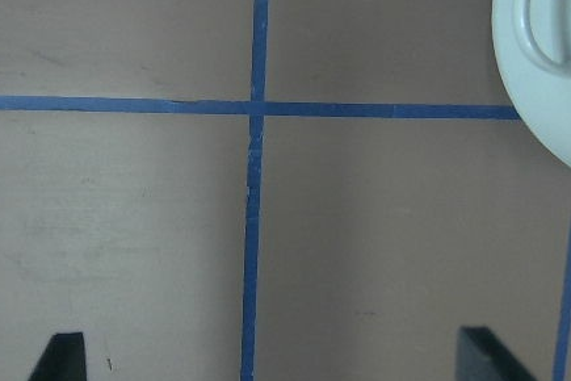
Work out how far left or right the pot @ (563, 32) is from the claw.
1: right 17 cm 2: left 17 cm
1

